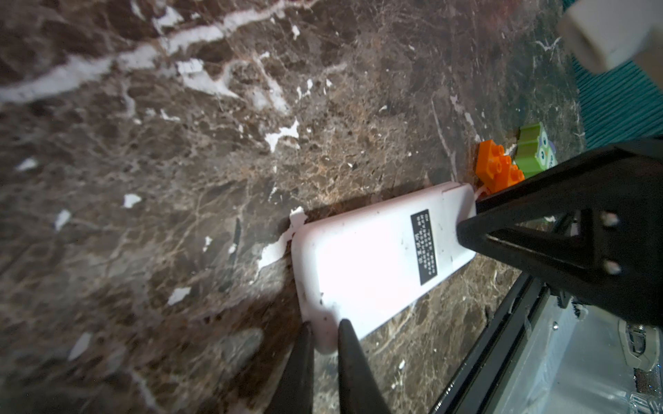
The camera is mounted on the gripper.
- Is the horizontal gap from the green owl toy to the right edge bigger than half the image width?
- no
- If y counts upward from the bottom of the image, does max(y of the green owl toy, y of the remote control) equal the y of the green owl toy?
- yes
- If the two were slid sideways, each keeping its distance from the camera, until they overlapped in the picture, which of the green owl toy or the remote control would be on top?
- the remote control
- Towing the remote control and the green owl toy away from the lens together, is the green owl toy the trailing one?
- no
- Taking x to grow rightward, would the offset dx = x_centre - x_object for the green owl toy be negative or positive?
- negative
